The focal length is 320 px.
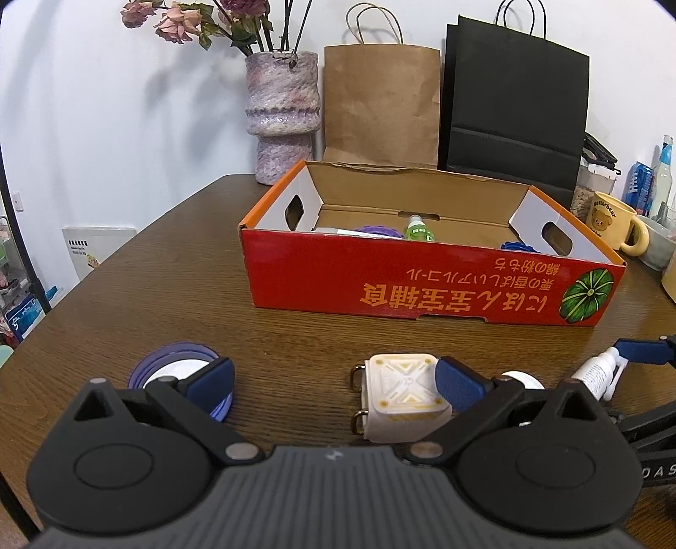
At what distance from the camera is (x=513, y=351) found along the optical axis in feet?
0.69

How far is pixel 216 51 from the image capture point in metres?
0.49

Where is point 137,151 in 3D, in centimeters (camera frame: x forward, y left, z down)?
(63.8, 50.4, -33.3)

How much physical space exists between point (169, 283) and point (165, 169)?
1.752 feet

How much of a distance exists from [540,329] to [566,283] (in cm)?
4.7

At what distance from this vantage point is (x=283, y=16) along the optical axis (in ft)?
1.45

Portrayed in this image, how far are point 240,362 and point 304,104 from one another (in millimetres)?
426

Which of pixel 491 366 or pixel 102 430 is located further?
pixel 491 366

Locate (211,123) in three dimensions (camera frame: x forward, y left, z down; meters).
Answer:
(0.586, 0.271, -0.345)

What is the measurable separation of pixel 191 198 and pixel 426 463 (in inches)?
21.21

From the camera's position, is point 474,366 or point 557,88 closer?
point 474,366

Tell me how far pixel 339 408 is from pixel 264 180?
45.9cm

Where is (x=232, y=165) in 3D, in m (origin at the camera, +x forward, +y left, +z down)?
(0.635, 0.227, -0.257)

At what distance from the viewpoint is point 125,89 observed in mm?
545

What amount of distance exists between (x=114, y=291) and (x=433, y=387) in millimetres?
302

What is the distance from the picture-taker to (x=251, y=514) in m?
0.04

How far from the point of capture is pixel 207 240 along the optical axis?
0.35 m

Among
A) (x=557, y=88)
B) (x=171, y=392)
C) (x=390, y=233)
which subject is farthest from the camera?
(x=557, y=88)

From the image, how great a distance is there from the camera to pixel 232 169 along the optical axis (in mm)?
641

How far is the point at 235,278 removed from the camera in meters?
0.29

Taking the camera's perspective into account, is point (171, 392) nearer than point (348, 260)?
Yes

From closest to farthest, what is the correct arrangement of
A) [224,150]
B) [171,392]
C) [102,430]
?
[102,430]
[171,392]
[224,150]

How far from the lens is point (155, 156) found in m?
0.64
